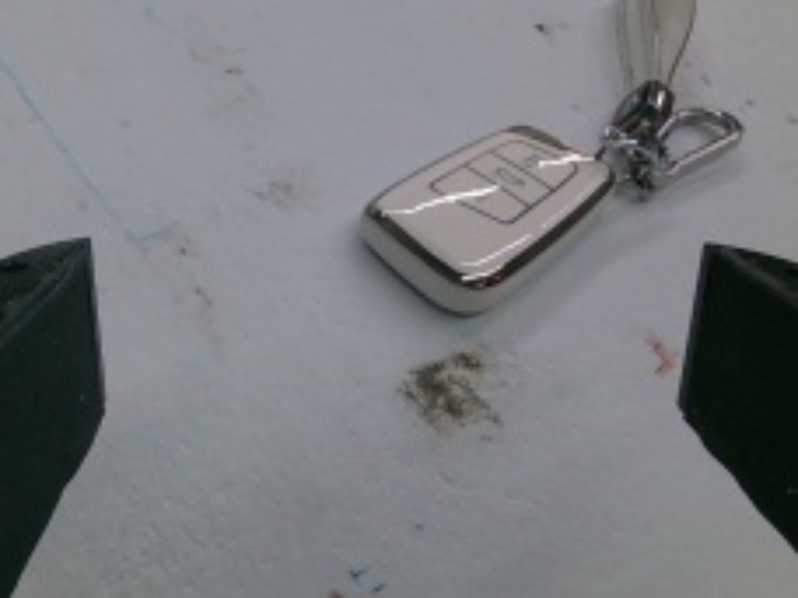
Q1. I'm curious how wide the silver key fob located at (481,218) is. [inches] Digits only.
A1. 1.5

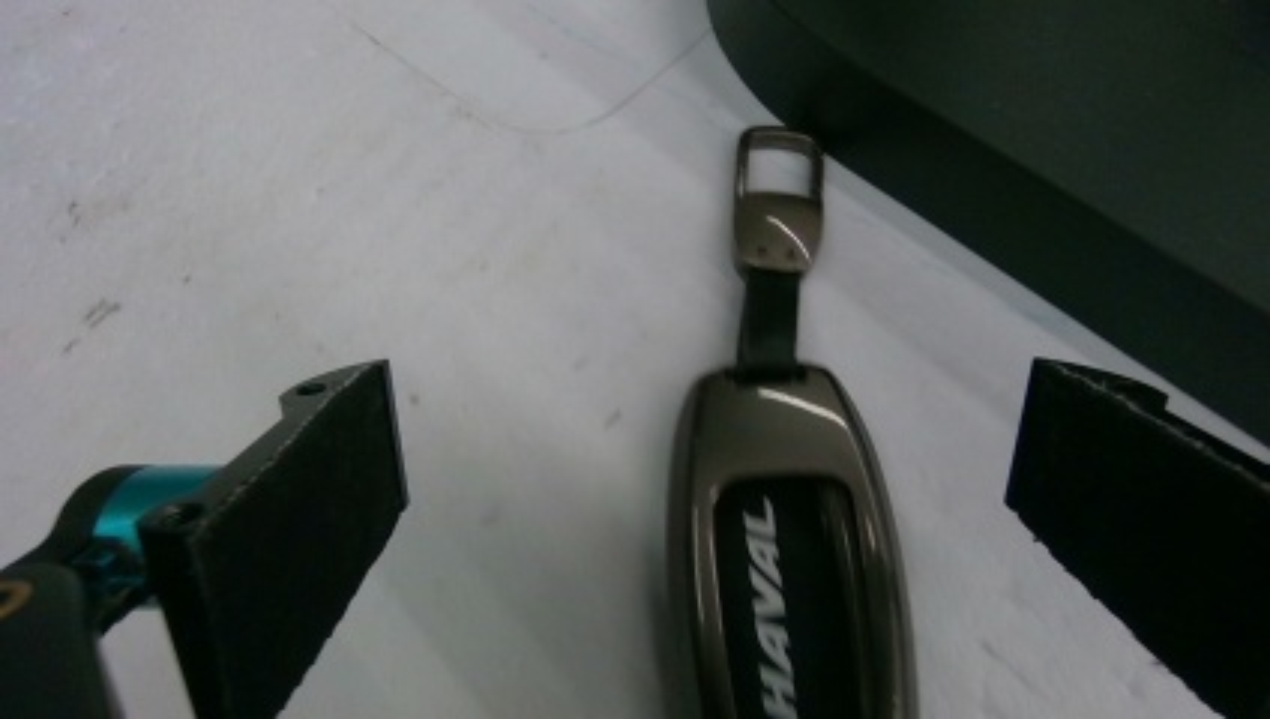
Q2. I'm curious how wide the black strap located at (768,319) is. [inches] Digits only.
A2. 0.4

